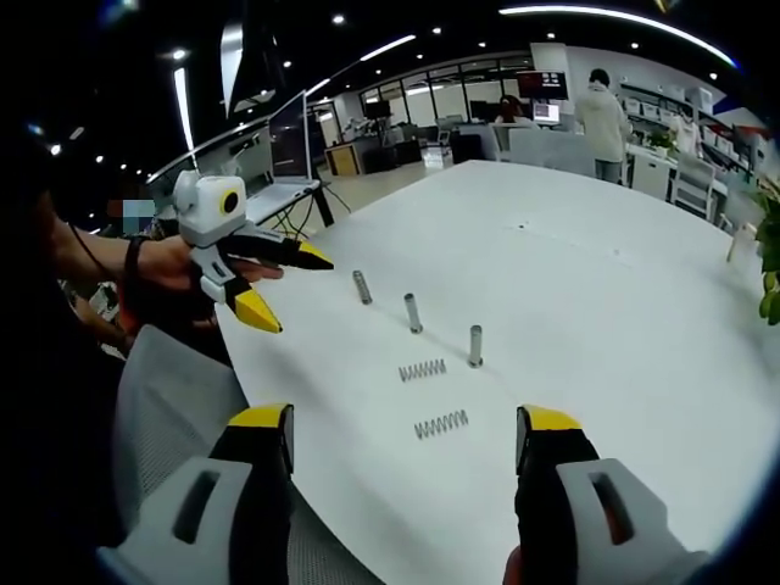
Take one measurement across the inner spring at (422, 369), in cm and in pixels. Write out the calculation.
Actual size ≈ 5.4 cm
Opposite edges: (400, 374), (446, 365)
Size in the image = √((446 − 400)² + (374 − 365)²) = 47 px
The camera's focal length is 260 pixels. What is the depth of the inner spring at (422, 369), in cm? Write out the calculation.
Distance = focal length × actual size ÷ size in the image = 260 × 5.4 ÷ 47 = 29.9 cm
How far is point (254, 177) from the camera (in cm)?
475.5
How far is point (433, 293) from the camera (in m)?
0.391
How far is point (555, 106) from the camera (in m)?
2.015
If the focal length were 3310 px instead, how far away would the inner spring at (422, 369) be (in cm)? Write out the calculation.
Distance = focal length × actual size ÷ size in the image = 3310 × 5.4 ÷ 47 = 380.3 cm
